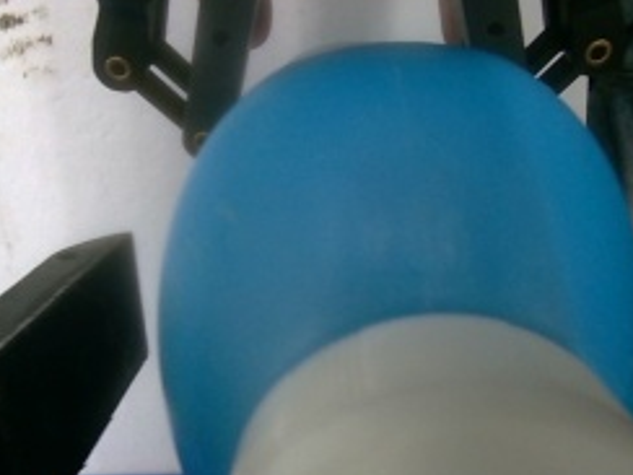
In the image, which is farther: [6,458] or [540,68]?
[540,68]

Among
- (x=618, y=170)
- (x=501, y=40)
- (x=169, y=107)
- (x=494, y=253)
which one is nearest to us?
(x=494, y=253)

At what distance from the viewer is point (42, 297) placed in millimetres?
79

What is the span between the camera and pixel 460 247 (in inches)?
2.67

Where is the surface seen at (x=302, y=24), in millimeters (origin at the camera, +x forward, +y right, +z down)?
(232, -6, -87)

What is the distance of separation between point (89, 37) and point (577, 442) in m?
0.243

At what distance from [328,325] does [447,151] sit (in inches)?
1.07

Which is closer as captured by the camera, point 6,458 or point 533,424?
point 533,424

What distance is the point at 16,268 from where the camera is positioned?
0.863 feet

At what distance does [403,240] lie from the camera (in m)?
0.068

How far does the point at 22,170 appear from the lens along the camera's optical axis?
0.252 metres

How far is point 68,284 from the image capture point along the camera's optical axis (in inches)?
3.27

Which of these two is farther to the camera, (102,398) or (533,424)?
(102,398)

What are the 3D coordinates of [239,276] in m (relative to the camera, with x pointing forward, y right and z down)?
(0.073, -0.010, 0.005)

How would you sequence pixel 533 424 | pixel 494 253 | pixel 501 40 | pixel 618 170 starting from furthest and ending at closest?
1. pixel 618 170
2. pixel 501 40
3. pixel 494 253
4. pixel 533 424

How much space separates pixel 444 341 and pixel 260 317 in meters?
0.023

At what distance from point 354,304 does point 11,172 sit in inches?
9.25

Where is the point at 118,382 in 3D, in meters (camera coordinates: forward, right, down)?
(0.096, -0.034, 0.025)

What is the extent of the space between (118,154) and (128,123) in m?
0.015

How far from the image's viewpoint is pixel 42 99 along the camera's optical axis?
0.799 feet

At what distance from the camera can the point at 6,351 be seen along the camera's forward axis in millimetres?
68

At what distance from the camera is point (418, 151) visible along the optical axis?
0.072m
